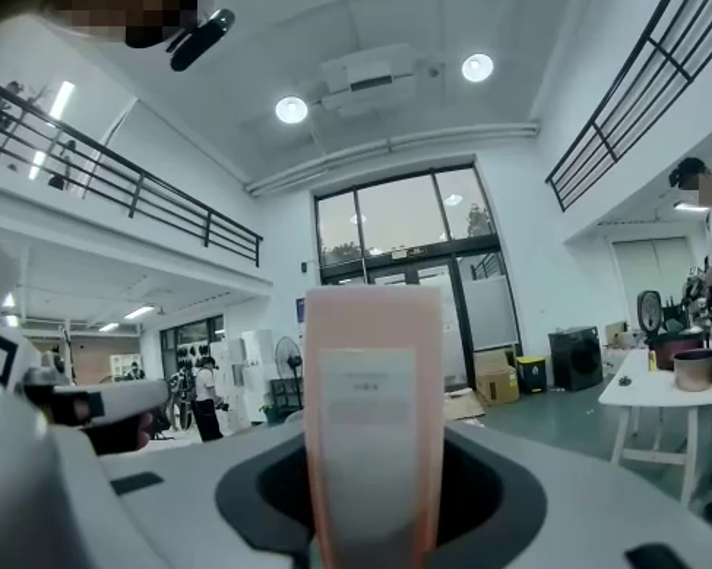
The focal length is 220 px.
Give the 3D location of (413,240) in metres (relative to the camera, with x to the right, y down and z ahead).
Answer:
(1.020, -0.815, 3.915)

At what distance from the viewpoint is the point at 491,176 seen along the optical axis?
339.2 centimetres

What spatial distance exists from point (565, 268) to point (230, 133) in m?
6.60

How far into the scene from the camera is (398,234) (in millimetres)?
4035

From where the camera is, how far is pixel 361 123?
165.60 inches

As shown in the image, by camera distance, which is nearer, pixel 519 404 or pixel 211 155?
pixel 519 404

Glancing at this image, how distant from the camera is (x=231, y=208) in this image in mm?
3962

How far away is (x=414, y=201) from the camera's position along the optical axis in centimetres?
409.6

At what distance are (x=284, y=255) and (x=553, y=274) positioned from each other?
15.901ft

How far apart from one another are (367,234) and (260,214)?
2.42 m

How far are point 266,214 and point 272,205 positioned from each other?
0.734 ft

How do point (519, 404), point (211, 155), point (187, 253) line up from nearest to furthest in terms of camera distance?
point (519, 404) → point (187, 253) → point (211, 155)

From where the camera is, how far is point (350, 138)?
4.26 meters

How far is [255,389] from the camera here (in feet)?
11.19

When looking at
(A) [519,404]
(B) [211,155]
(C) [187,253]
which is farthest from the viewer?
(B) [211,155]

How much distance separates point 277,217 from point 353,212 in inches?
62.35

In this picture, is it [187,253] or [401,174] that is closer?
[187,253]

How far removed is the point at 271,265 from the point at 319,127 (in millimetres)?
2995

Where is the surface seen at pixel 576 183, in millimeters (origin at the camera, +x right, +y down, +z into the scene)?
(3340, -1733, 2327)

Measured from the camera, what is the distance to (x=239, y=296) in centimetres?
423.8

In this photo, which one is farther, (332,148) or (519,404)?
(332,148)

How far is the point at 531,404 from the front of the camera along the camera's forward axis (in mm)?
1948

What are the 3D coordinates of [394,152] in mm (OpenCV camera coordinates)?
(669, -2573, 3984)
